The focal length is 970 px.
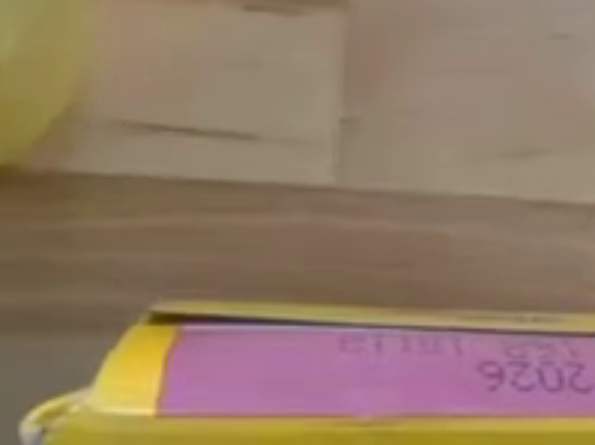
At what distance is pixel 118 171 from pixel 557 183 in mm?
61

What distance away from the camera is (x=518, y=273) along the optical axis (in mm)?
133

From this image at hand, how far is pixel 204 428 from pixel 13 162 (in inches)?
2.88

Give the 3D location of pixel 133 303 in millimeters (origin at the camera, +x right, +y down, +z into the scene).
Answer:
(-22, 11, 133)

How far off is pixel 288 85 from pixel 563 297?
0.159 feet

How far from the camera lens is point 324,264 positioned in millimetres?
134

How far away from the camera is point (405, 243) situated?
13.4cm

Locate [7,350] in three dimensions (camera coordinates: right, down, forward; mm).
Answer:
(-39, 18, 133)

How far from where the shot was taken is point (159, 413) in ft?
0.247

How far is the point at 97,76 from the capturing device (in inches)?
5.40

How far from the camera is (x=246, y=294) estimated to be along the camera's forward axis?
133mm

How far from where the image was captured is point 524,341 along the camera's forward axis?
0.083 meters

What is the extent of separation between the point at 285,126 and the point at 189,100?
0.014m

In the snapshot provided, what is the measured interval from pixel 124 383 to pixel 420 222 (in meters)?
0.065

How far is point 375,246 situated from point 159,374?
5.9cm

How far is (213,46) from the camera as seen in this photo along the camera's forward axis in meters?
0.138

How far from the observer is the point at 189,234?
13.4 cm

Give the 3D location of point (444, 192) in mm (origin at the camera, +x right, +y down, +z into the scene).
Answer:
(21, -4, 135)
